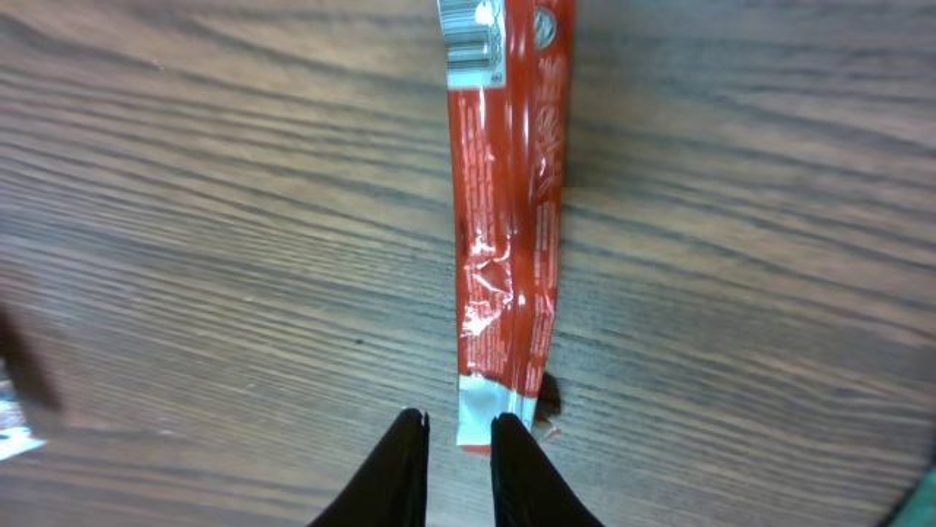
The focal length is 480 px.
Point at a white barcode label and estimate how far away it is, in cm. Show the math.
Position in the image: (483, 30)
Endpoints: (445, 44), (505, 42)
Size in pixels = √((505 - 445)² + (44 - 42)²) = 60 px
Actual size ≈ 1.4 cm
Distance = focal length × actual size / size in pixels = 480 × 1.4 / 60 = 11.2 cm
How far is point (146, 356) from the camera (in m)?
0.183
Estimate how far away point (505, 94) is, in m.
0.111
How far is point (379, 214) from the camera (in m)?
0.140
